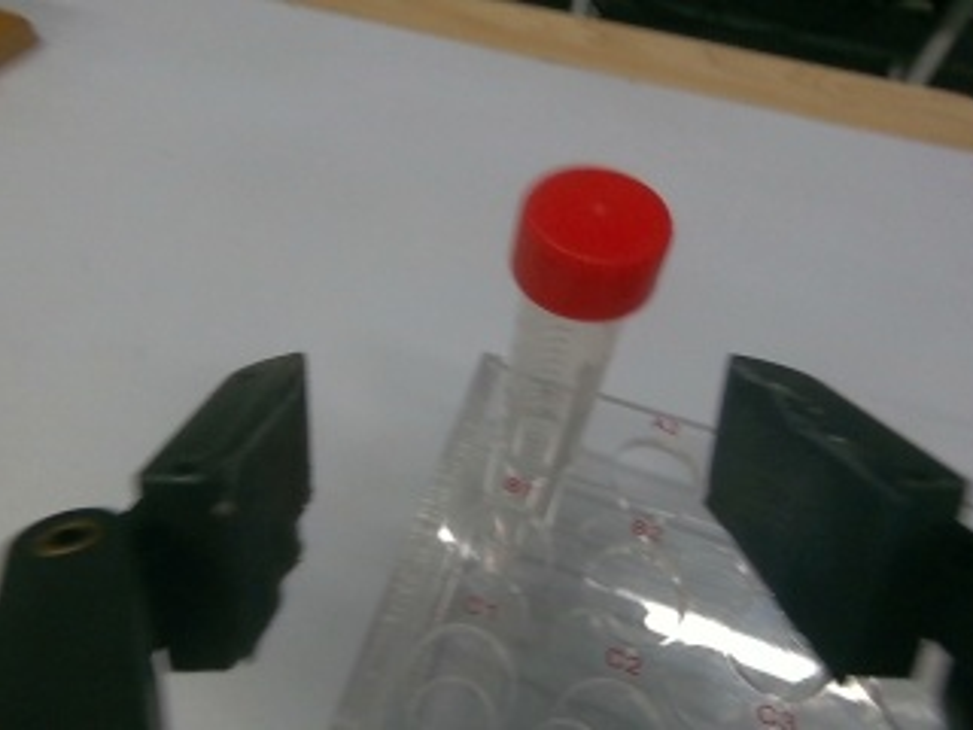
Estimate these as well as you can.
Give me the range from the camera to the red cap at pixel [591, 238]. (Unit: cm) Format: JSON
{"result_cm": 8.6}
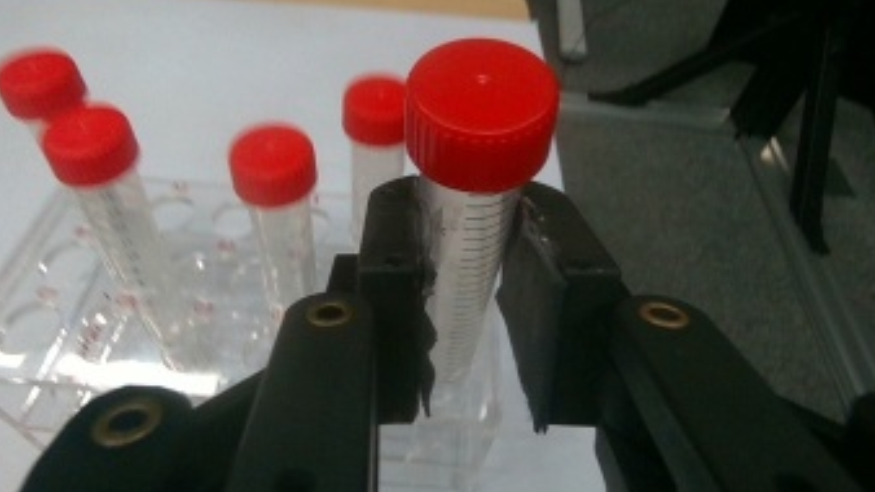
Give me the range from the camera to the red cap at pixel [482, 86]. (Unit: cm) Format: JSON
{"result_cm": 6.5}
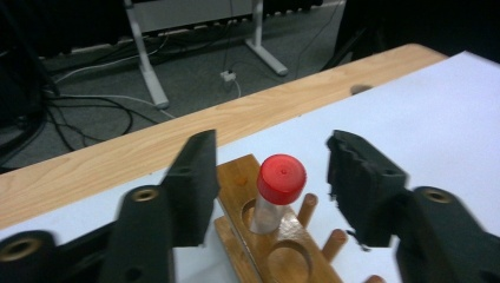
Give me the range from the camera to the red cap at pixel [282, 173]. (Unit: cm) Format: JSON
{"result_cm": 11.1}
